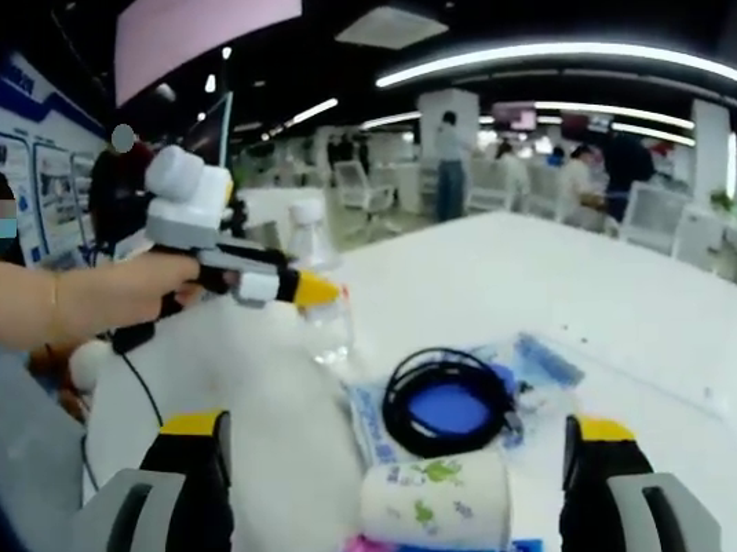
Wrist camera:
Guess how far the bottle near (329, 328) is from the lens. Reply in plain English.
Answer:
From the lens, the bottle near (329, 328) is about 0.292 meters away.
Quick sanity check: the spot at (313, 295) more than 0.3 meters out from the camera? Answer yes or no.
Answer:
no
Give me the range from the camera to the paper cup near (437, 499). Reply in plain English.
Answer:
The paper cup near (437, 499) sits 0.115 meters from the camera.
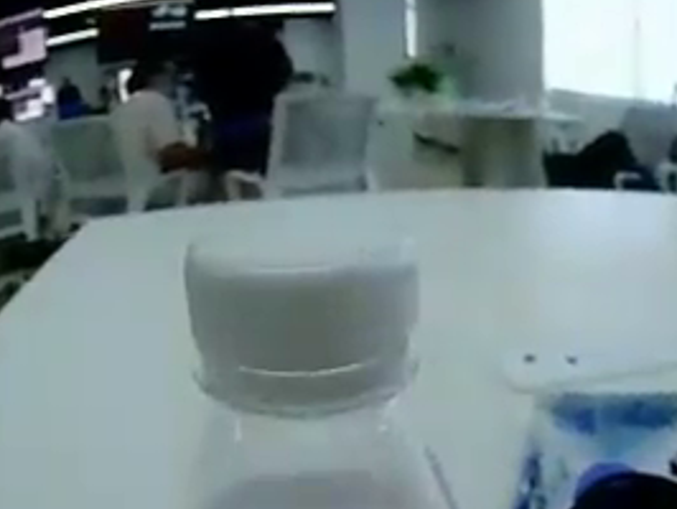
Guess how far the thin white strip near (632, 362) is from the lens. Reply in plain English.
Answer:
From the lens, the thin white strip near (632, 362) is about 0.371 meters away.
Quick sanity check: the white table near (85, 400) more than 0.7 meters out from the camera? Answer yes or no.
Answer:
no
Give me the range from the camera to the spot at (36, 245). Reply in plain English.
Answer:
The spot at (36, 245) sits 2.448 meters from the camera.
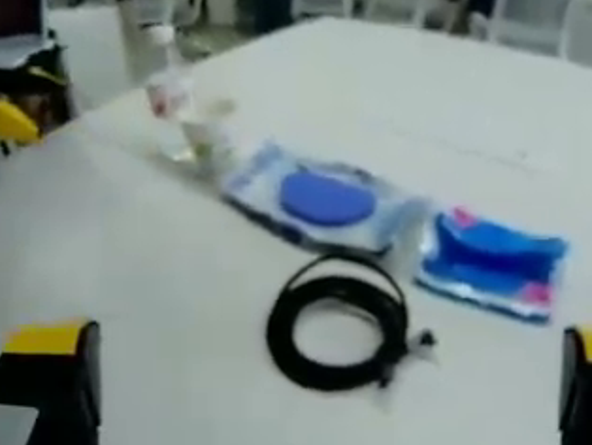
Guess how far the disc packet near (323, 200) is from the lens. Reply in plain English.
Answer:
From the lens, the disc packet near (323, 200) is about 0.417 meters away.
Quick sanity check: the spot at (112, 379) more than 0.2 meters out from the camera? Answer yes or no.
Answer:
yes
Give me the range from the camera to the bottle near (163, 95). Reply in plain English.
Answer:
The bottle near (163, 95) sits 0.454 meters from the camera.
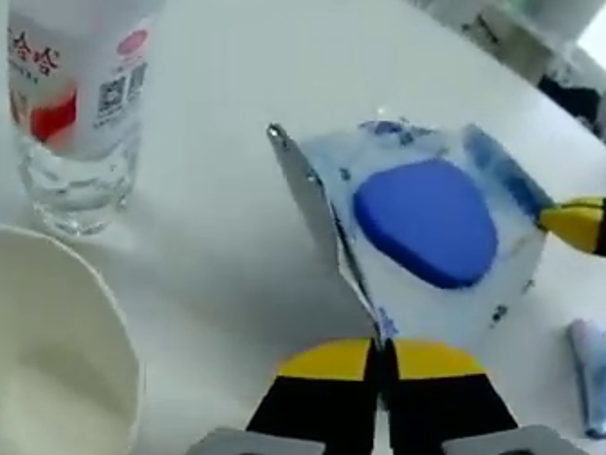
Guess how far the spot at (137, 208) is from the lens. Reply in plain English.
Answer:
From the lens, the spot at (137, 208) is about 0.190 meters away.
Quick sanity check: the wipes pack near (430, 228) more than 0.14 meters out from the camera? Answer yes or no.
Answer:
yes
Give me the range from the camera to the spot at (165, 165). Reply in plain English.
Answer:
The spot at (165, 165) sits 0.214 meters from the camera.
